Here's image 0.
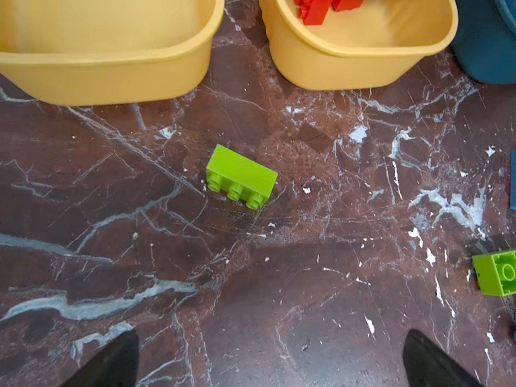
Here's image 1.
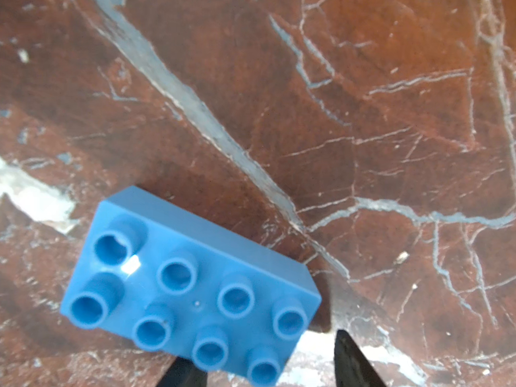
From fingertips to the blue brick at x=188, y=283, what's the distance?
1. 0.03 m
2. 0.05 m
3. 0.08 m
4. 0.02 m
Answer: 2
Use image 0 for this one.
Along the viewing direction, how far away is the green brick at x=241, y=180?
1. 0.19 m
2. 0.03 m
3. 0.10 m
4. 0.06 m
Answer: 1
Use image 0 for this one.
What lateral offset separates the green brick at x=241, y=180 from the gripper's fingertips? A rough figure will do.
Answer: Left by 0.02 m
